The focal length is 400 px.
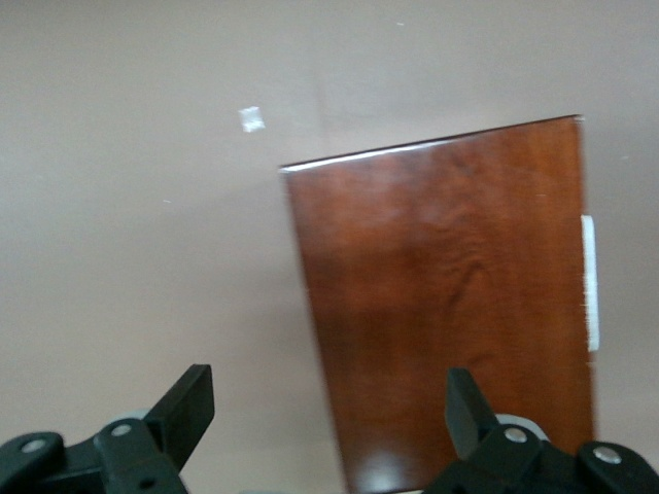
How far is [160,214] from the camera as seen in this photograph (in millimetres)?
561

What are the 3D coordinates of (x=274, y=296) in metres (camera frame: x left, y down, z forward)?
(0.085, 0.066, 0.581)

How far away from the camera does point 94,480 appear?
10.4 centimetres

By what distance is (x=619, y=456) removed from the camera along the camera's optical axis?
3.63 inches

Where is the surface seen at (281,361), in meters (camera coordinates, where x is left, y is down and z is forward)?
(0.077, 0.166, 0.600)

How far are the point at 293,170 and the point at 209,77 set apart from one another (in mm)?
273

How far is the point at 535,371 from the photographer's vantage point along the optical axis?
376 mm

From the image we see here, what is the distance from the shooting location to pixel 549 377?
0.377 m

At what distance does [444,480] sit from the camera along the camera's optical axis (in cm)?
8.3

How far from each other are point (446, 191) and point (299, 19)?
329 mm

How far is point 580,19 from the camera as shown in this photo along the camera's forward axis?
0.503 meters

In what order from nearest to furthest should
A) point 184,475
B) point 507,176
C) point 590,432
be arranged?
point 507,176
point 590,432
point 184,475

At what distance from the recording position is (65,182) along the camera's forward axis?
0.554 metres

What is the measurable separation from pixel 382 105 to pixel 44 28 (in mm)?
451

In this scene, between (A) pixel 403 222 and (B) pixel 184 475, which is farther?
(B) pixel 184 475

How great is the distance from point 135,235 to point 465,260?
45.4 cm

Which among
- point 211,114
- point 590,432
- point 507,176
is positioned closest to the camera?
point 507,176

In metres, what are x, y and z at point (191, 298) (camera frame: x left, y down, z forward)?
(0.208, 0.070, 0.584)

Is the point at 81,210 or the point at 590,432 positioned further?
the point at 81,210

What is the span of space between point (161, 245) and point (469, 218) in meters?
0.427

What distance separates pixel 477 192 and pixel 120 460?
1.051 ft

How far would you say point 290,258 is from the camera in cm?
57.0

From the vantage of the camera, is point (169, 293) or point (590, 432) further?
point (169, 293)
